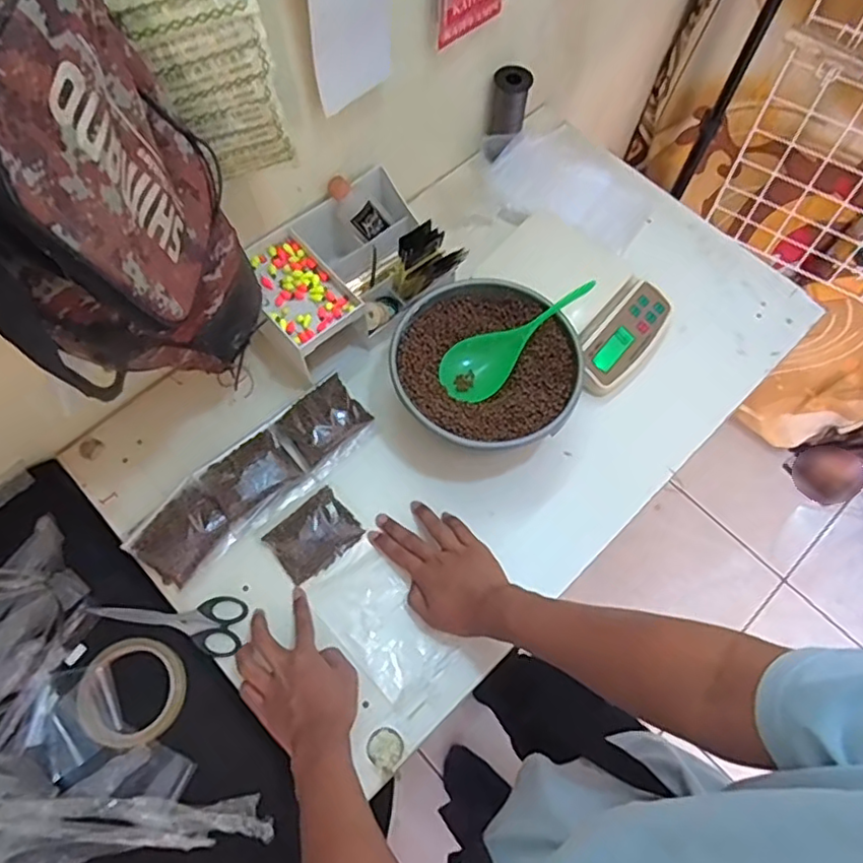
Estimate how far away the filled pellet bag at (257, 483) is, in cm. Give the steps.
Edges: (214, 502), (289, 450)
Actual span ~ 9.9 cm
Span in pixels = sqrt((289 - 214)**2 + (502 - 450)**2) = 91 px
Focal length ~ 640 px
Distance from the camera = focal length * actual span / span in pixels = 640 * 9.9 / 91 = 69.6 cm
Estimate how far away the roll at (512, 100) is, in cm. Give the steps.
Edges: (516, 65), (500, 135)
Actual span ~ 9.5 cm
Span in pixels = sqrt((516 - 500)**2 + (135 - 65)**2) = 72 px
Distance from the camera = focal length * actual span / span in pixels = 640 * 9.5 / 72 = 84.4 cm
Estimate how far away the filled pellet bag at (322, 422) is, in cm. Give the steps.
Edges: (297, 462), (363, 406)
Actual span ~ 9.7 cm
Span in pixels = sqrt((363 - 297)**2 + (462 - 406)**2) = 87 px
Distance from the camera = focal length * actual span / span in pixels = 640 * 9.7 / 87 = 71.4 cm
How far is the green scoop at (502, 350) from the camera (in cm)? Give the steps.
Edges: (440, 363), (595, 285)
Actual span ~ 18.5 cm
Span in pixels = sqrt((595 - 440)**2 + (363 - 285)**2) = 174 px
Distance from the camera = focal length * actual span / span in pixels = 640 * 18.5 / 174 = 68.0 cm
